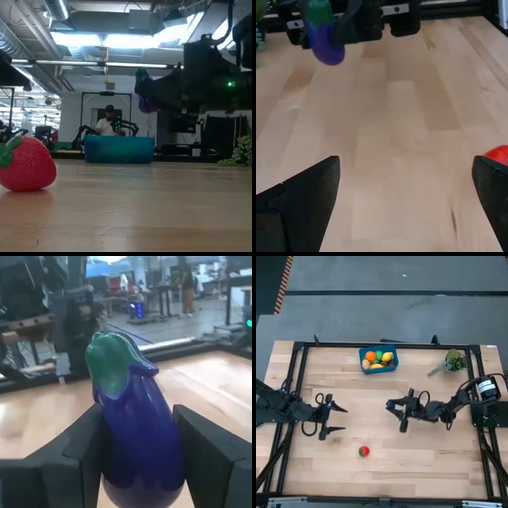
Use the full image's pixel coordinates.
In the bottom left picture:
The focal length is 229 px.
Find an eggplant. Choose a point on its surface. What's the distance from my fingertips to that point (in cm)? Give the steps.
Where the fingertips would meet: pixel (136, 420), depth ≈ 10.9 cm
Eggplant: pixel (136, 424), depth ≈ 8.2 cm
Ahead = object depth - fingertip depth = 8.2 - 10.9 = -2.7 cm
Right of the fingertips ≈ -0.3 cm
Down from the fingertips ≈ -0.3 cm
Total distance = sqrt(ahead^2 + right^2 + down^2) = sqrt((-2.7)^2 + (-0.3)^2 + (-0.3)^2) = 2.7 cm
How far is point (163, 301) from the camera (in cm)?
431.3
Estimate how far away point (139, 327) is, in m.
4.58
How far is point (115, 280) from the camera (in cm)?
417.9
